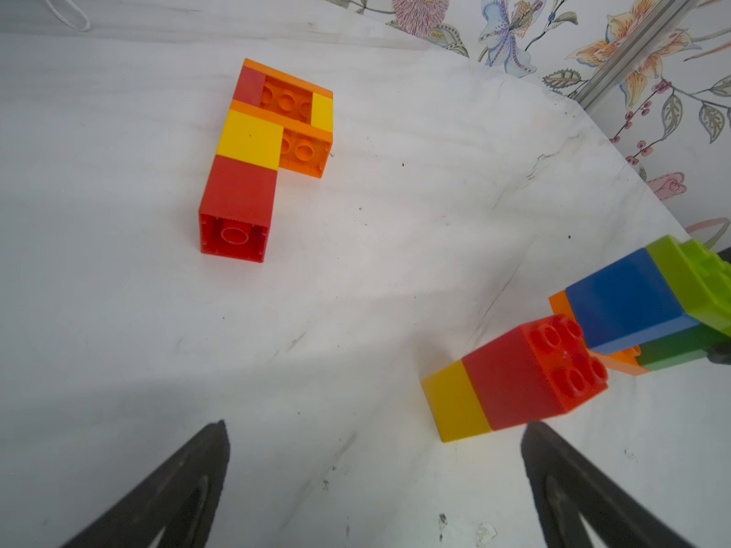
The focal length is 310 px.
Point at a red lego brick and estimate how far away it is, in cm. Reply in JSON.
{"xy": [534, 371], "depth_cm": 11.7}
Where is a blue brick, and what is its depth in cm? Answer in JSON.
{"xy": [628, 311], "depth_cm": 12.8}
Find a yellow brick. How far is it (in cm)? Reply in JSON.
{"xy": [461, 421], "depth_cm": 15.1}
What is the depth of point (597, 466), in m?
0.197
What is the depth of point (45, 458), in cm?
10.5
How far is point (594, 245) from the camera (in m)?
0.353
